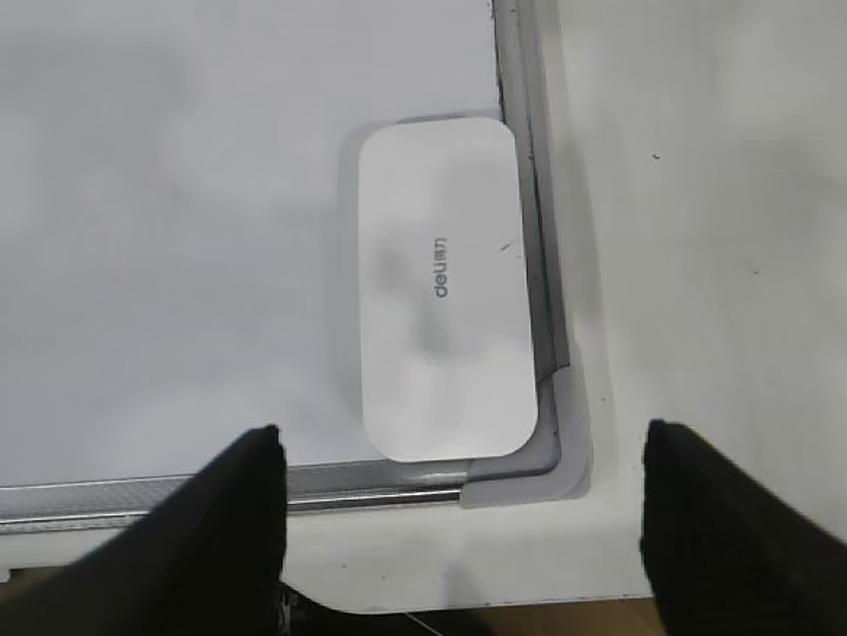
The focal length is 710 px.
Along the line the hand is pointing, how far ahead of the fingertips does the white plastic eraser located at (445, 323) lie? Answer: 12.5 cm.
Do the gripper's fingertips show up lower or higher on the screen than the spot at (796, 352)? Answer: Lower.
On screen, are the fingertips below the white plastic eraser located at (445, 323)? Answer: Yes.
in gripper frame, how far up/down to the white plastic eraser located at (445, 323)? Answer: Down 2.9 cm.
